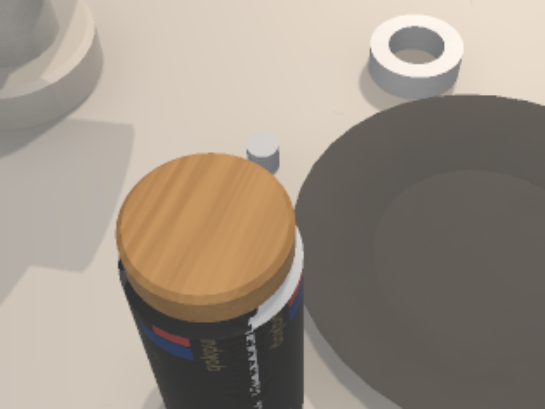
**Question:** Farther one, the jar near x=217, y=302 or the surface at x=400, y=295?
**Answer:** surface at x=400, y=295

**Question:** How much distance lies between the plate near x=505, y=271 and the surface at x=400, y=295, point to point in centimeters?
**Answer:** 5.3

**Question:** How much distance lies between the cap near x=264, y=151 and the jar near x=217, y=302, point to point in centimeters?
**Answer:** 20.5

